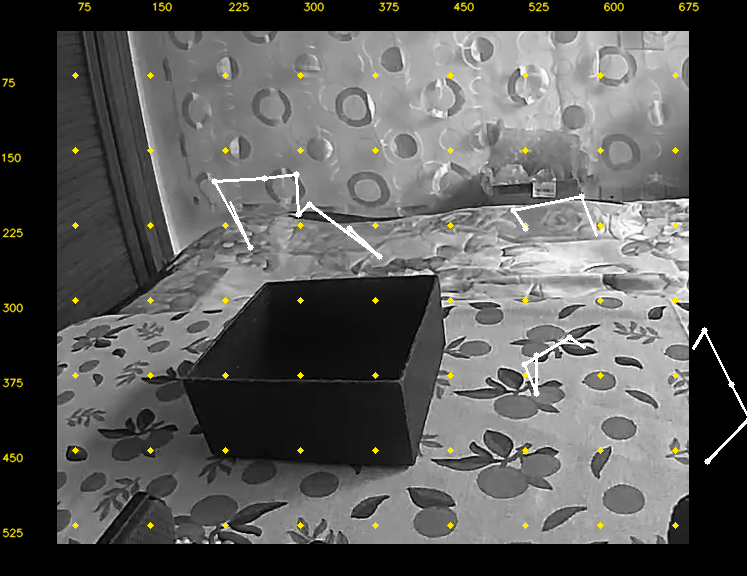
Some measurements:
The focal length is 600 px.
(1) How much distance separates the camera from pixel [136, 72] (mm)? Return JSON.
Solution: {"answer_mm": 2237}
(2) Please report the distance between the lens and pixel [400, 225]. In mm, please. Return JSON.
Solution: {"answer_mm": 1536}
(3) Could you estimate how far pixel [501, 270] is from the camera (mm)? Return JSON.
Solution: {"answer_mm": 1244}
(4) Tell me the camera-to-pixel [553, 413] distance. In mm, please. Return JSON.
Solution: {"answer_mm": 337}
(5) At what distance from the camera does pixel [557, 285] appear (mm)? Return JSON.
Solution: {"answer_mm": 1136}
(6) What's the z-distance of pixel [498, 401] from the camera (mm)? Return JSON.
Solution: {"answer_mm": 357}
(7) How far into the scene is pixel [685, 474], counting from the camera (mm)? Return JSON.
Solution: {"answer_mm": 270}
